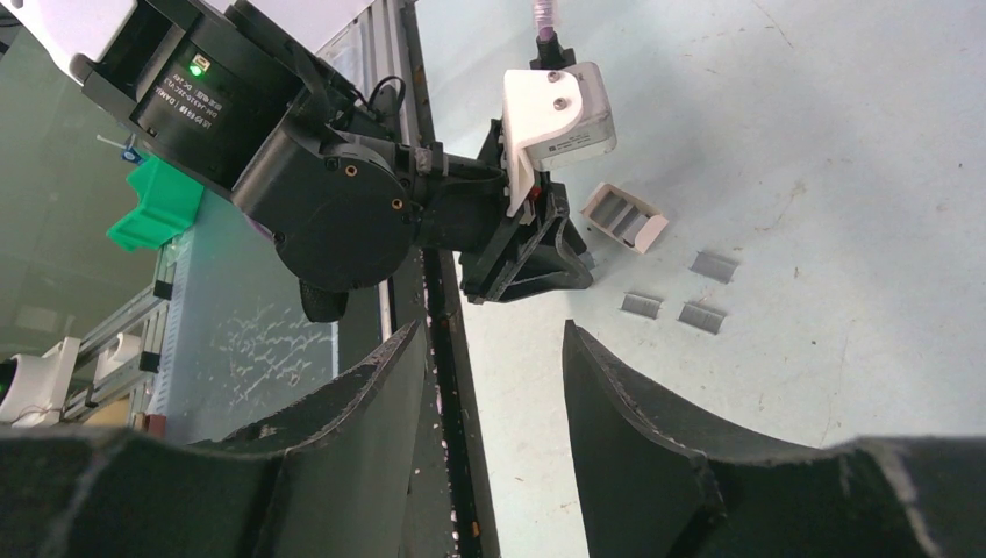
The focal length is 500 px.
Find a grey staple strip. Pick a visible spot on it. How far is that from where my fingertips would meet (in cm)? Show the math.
Where the fingertips would meet: pixel (491, 336), depth ≈ 14.9 cm
Grey staple strip: pixel (700, 316), depth ≈ 32.3 cm
Forward = object depth - fingertip depth = 32.3 - 14.9 = 17.4 cm
Right of the fingertips ≈ 13.3 cm
Down from the fingertips ≈ 0.7 cm
Straight-line distance = √(forward² + right² + down²) = √(17.4² + 13.3² + 0.7²) = 21.9 cm
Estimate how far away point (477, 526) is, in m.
0.367
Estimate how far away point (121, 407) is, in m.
0.758
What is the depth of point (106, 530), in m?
0.033
